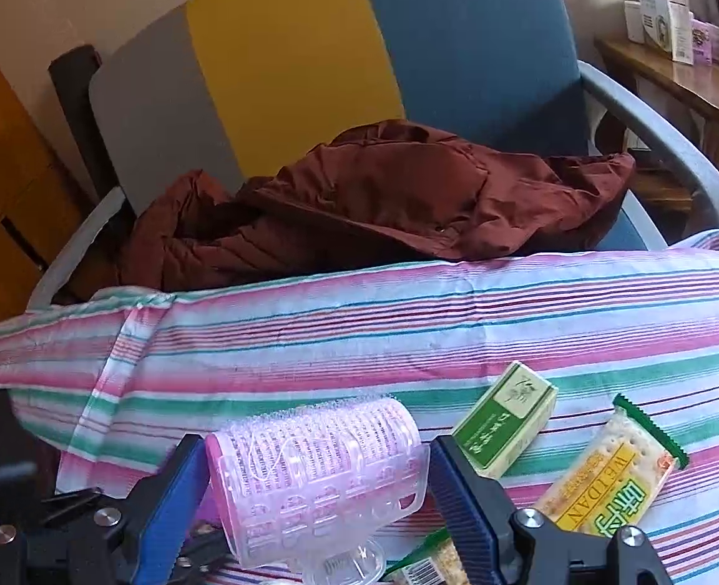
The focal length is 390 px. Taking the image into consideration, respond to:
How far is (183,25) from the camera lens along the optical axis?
0.628m

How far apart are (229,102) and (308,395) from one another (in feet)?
2.331

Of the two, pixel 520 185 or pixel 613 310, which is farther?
pixel 520 185

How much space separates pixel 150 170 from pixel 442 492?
997 mm

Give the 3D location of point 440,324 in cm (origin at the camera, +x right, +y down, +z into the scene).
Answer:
(5.7, 2.1, 26.3)

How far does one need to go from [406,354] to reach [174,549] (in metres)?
0.200

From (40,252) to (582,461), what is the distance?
148.3 centimetres

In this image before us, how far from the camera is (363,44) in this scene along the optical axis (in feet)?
2.024

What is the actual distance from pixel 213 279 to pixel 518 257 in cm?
32.4

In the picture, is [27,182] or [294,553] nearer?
[294,553]

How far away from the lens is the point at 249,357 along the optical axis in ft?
0.940

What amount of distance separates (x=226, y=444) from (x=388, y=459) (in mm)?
49

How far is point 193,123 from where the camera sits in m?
0.755

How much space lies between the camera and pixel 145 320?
367 mm

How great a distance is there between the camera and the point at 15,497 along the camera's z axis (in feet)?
0.218

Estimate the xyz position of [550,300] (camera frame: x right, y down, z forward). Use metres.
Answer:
(0.137, 0.003, 0.251)

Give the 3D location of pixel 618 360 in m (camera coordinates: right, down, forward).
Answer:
(0.169, 0.038, 0.204)

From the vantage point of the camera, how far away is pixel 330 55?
2.092 feet

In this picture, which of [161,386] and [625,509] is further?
[161,386]

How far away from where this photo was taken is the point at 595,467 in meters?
0.153

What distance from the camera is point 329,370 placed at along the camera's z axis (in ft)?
0.852

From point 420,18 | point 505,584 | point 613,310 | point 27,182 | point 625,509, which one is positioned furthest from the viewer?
point 27,182

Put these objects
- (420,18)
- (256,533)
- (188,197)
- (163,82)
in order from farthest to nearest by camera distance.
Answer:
(163,82) > (420,18) > (188,197) > (256,533)
